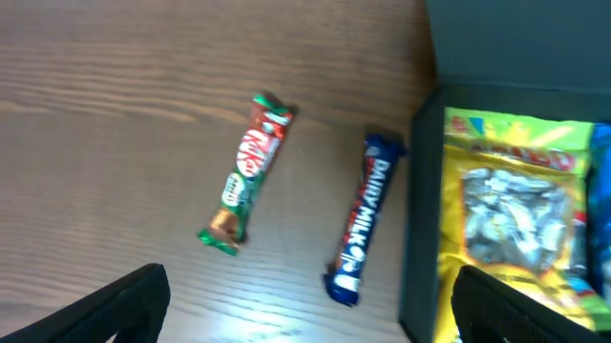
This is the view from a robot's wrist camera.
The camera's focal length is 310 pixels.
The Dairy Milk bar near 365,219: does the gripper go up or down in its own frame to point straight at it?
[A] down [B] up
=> A
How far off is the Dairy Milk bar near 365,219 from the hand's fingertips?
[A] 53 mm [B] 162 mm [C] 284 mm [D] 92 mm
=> B
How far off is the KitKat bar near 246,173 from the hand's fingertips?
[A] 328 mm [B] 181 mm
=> B
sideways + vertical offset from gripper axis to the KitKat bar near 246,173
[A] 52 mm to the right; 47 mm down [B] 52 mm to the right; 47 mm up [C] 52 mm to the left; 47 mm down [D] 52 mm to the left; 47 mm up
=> C
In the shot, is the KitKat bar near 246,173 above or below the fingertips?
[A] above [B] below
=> A
